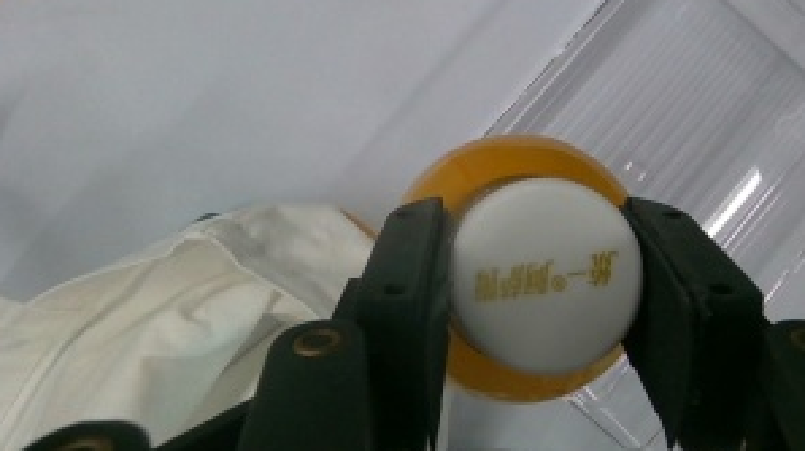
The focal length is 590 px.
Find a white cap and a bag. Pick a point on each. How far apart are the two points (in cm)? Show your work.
White cap: pixel (547, 255), depth ≈ 8.9 cm
Bag: pixel (133, 347), depth ≈ 25.0 cm
Offset in the image plane ≈ 16.6 cm
Depth offset = 25.0 - 8.9 = 16.1 cm
Straight-line distance = sqrt(offset in the image plane^2 + depth offset^2) = sqrt(16.6^2 + 16.1^2) = 23.1 cm
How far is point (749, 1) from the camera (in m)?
0.370
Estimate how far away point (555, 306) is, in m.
0.089
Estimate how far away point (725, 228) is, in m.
0.359
